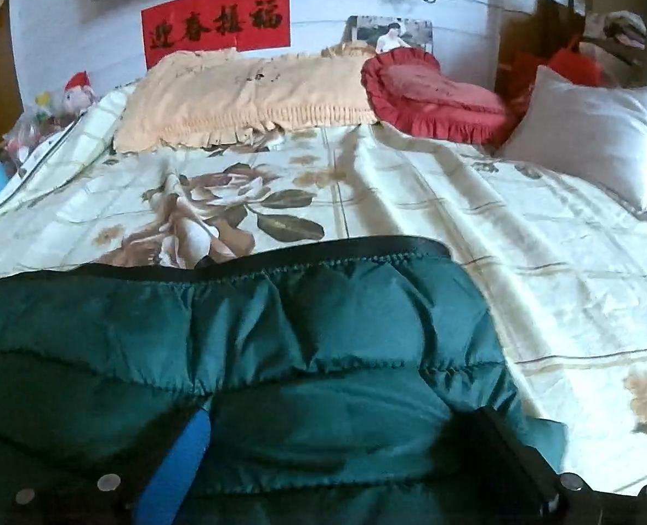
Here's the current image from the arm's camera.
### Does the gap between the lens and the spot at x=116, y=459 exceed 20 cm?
no

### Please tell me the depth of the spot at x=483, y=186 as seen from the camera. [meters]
0.351 m.

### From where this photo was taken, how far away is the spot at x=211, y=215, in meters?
It's roughly 0.328 m from the lens.

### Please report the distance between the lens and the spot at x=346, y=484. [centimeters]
Around 9.0 cm.

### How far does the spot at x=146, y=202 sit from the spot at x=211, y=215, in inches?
Roughly 4.7 in.

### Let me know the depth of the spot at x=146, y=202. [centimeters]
37.7 cm from the camera.

